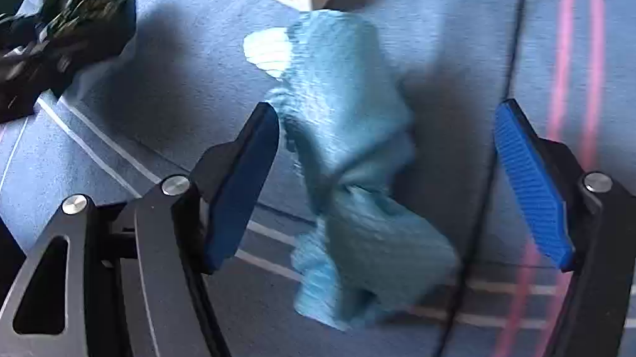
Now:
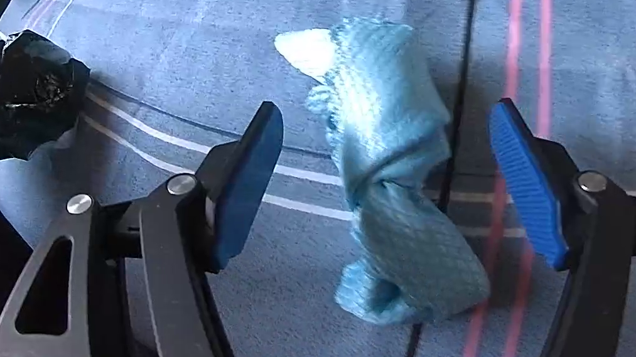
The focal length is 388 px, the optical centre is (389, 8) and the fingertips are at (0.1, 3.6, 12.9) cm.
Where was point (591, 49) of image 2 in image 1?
out of view
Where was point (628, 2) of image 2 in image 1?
out of view
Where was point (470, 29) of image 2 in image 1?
[509, 93]
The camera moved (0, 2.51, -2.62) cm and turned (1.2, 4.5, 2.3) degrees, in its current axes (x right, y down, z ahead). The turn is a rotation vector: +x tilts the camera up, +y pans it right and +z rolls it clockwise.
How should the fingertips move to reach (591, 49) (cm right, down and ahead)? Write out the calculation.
Same point in image 1: out of view, so can't triangulate
Depth ≈ 15.4 cm
Right of the camera ≈ 8.9 cm
Down from the camera ≈ 1.8 cm
Offset = (right, down, depth) - fingertips = (8.9, 1.8, 15.4) - (0.1, 3.6, 12.9) = (8.8, -1.8, 2.5) cm
Would closing now pinch that exact spot? no
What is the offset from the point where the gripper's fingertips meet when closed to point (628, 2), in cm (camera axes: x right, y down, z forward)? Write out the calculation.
Same point in image 1: out of view, so can't triangulate
Depth ≈ 16.0 cm
Right of the camera ≈ 11.4 cm
Down from the camera ≈ -0.3 cm
Offset = (right, down, depth) - fingertips = (11.4, -0.3, 16.0) - (0.1, 3.6, 12.9) = (11.3, -3.9, 3.1) cm
Would closing now pinch that exact spot? no
